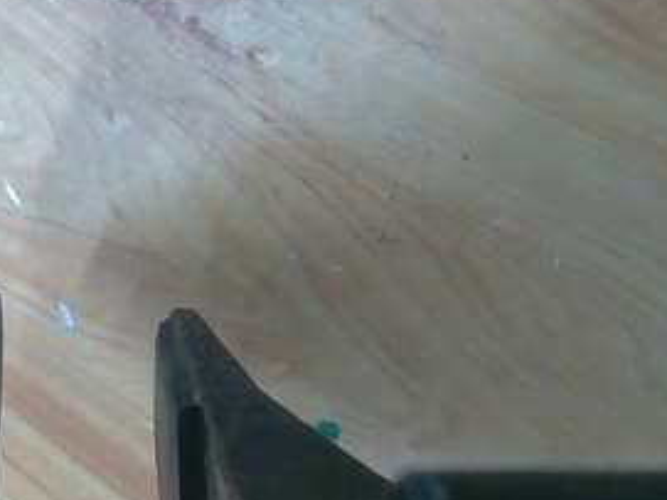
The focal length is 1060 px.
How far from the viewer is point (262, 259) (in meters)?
0.150

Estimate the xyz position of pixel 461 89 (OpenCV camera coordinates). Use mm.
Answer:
(15, -20, 133)

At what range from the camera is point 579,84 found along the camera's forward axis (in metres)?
0.129

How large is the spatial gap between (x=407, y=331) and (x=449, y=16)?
43 mm

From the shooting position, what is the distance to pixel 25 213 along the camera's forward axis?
0.160m

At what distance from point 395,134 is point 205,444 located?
0.058m

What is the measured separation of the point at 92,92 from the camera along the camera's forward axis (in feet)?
0.486

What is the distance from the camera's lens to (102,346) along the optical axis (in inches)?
6.50

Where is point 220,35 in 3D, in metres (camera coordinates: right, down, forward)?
(-0.015, -0.028, 0.139)

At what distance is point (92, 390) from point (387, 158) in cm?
6.4

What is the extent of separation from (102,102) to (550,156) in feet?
0.200

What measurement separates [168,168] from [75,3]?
0.088 feet

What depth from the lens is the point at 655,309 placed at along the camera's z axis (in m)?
0.136

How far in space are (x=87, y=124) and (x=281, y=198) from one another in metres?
0.031

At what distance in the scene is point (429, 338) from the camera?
0.147 meters

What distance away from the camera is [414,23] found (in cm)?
13.1

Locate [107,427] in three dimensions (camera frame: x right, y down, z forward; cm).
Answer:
(-3.7, 2.9, 17.1)

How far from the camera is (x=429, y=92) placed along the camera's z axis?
5.29 inches
